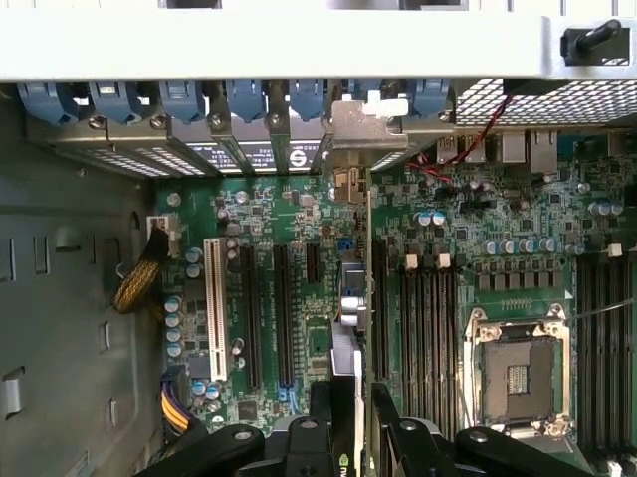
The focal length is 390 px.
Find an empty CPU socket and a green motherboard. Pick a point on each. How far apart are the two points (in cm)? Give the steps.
Empty CPU socket: at (519, 374), depth ≈ 26.4 cm
Green motherboard: at (300, 224), depth ≈ 24.9 cm
Offset across the image ≈ 18.0 cm
Depth offset = 26.4 - 24.9 = 1.5 cm
Total distance = √(offset across the image² + depth offset²) = √(18.0² + 1.5²) = 18.1 cm
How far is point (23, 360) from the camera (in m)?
0.128
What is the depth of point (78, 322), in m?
0.162
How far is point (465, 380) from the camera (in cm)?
26.0
